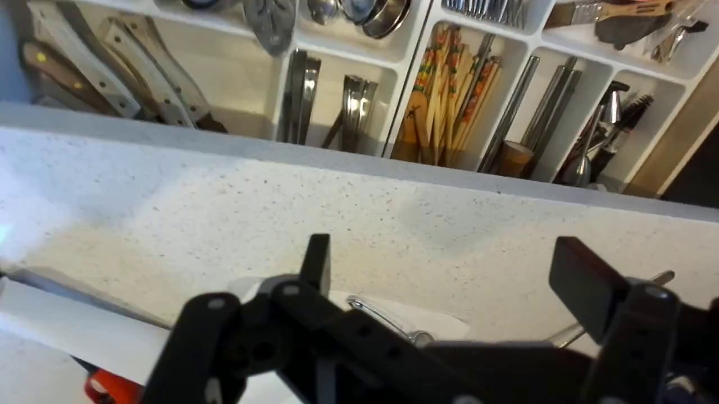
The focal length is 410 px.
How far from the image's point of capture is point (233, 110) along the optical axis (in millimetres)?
452

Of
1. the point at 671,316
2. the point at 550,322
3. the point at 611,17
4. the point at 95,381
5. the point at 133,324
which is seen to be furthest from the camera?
the point at 550,322

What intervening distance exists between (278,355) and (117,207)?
0.879 feet

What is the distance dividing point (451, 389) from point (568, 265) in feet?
0.32

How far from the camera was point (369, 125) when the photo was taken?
0.48 m

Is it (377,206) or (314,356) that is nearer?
(314,356)

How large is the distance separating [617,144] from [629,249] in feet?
0.56

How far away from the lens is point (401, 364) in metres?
0.08

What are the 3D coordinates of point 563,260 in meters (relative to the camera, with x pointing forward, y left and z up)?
(0.151, -0.073, -0.021)

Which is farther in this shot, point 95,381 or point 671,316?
point 95,381

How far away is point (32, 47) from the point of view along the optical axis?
0.37m

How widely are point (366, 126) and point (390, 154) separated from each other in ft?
0.14

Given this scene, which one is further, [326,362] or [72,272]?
[72,272]

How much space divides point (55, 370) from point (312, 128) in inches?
14.27

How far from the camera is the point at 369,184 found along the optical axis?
356 millimetres

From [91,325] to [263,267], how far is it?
152mm

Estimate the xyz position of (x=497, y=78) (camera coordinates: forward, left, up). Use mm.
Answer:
(478, -157, 145)

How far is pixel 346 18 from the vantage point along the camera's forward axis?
39.8 centimetres

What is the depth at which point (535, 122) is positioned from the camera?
0.54 meters

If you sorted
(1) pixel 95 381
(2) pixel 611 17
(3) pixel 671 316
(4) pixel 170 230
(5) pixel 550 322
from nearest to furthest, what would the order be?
1. (3) pixel 671 316
2. (4) pixel 170 230
3. (1) pixel 95 381
4. (2) pixel 611 17
5. (5) pixel 550 322

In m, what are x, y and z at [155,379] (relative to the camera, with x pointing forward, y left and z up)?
(0.082, 0.041, -0.035)

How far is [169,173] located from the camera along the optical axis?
12.30 inches

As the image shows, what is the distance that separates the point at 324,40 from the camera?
403 mm
